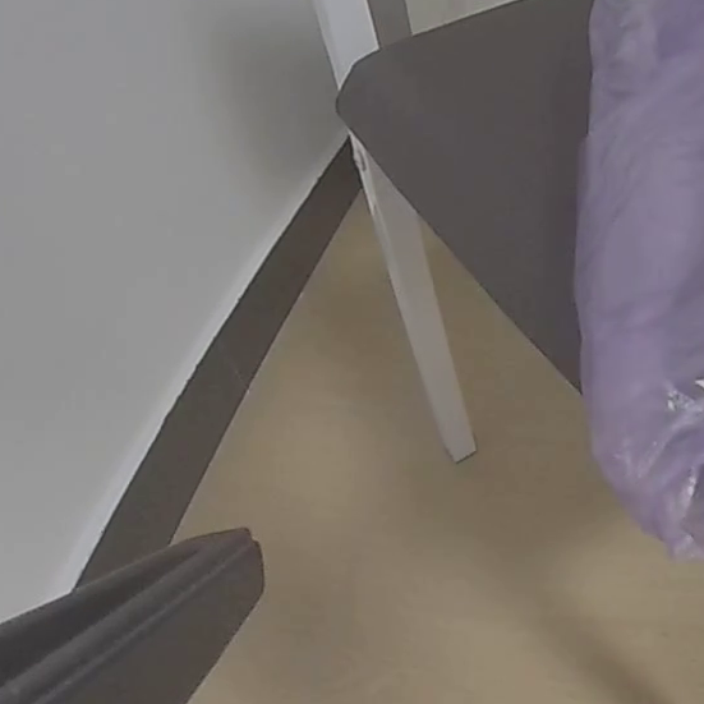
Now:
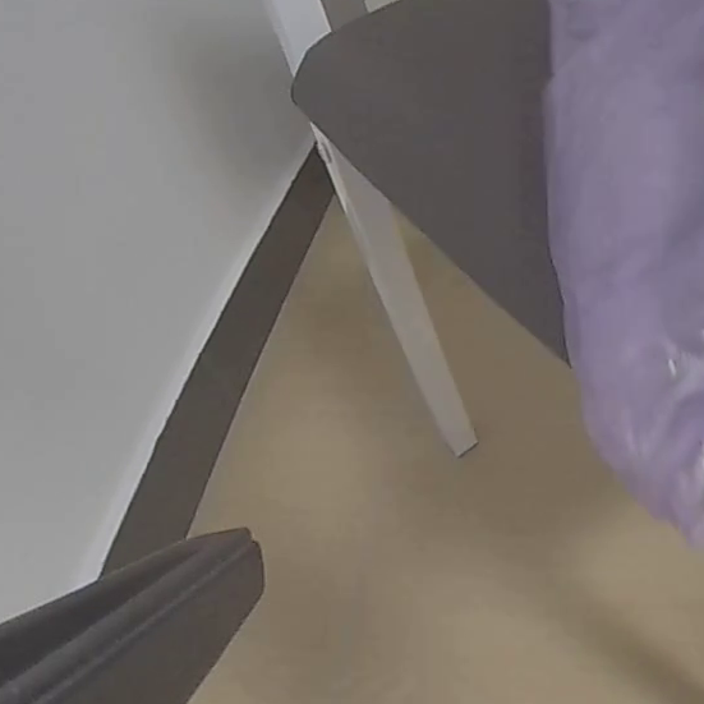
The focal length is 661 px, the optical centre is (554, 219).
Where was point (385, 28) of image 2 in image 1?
[431, 54]
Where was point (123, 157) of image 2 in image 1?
[160, 141]
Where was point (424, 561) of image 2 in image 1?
[413, 561]
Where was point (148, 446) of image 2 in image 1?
[156, 422]
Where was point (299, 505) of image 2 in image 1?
[296, 494]
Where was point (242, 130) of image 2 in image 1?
[273, 123]
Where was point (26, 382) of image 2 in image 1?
[46, 349]
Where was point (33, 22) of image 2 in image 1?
[87, 2]
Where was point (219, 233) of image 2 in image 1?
[244, 222]
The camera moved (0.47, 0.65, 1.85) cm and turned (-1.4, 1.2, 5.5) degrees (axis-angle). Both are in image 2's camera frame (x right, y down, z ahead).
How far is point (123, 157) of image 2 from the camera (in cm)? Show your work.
In image 1: (160, 141)
Lens distortion: too large to triangulate
Depth by eye ≈ 57.6 cm
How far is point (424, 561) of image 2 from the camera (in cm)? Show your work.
In image 1: (413, 561)
Lens distortion: too large to triangulate
Depth by eye ≈ 54.7 cm
